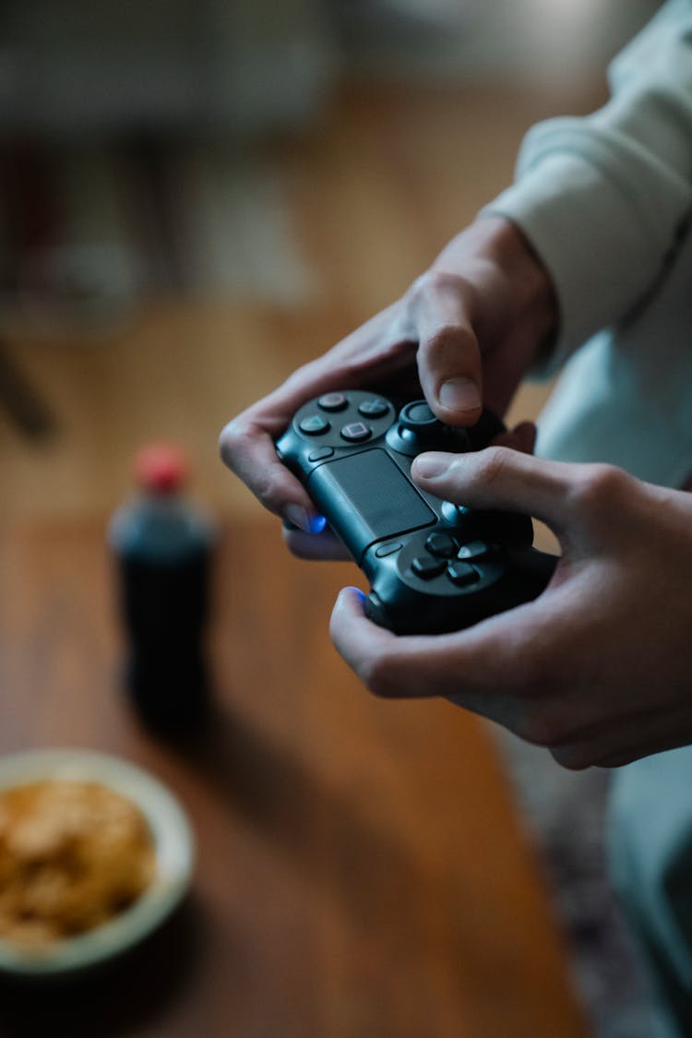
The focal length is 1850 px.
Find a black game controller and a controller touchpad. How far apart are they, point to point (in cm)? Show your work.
Black game controller: at (409, 520), depth ≈ 80.0 cm
Controller touchpad: at (368, 498), depth ≈ 80.8 cm
Difference across the image ≈ 2.0 cm
Depth difference = 80.8 − 80.0 = 0.8 cm
Distance = √(difference across the image² + depth difference²) = √(2.0² + 0.8²) = 2.2 cm
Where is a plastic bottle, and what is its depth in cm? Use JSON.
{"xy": [164, 590], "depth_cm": 133.8}
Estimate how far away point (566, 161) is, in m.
0.96
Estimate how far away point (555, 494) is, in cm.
73.8
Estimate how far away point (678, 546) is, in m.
0.73
